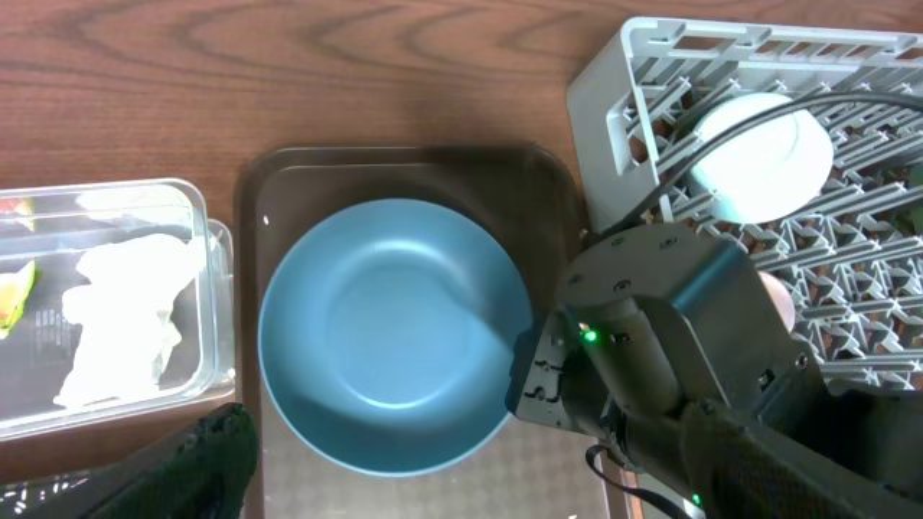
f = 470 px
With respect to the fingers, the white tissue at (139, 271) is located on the left.
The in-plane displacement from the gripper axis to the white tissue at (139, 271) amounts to 0.230 metres to the left and 0.079 metres down.
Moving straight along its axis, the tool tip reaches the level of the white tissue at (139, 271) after 0.219 metres.
